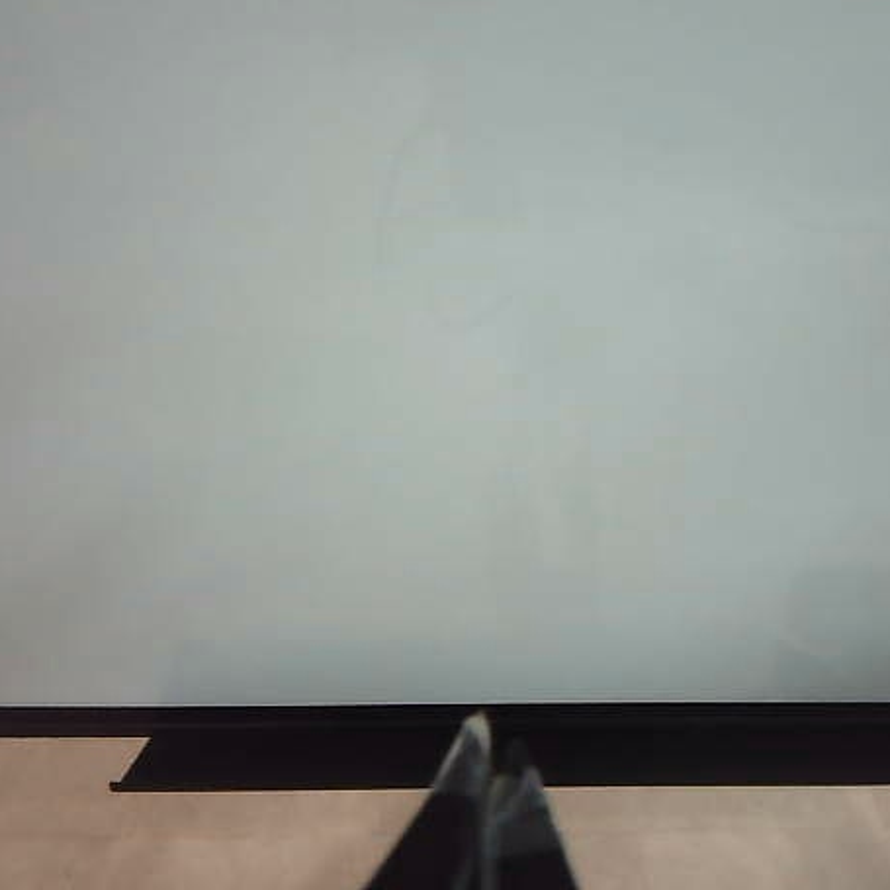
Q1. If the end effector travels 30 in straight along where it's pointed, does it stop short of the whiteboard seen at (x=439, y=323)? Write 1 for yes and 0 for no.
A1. 0

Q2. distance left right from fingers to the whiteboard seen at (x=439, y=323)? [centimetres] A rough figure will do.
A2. Looks like 6 cm left.

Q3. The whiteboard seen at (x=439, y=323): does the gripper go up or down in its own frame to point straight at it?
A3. Go down.

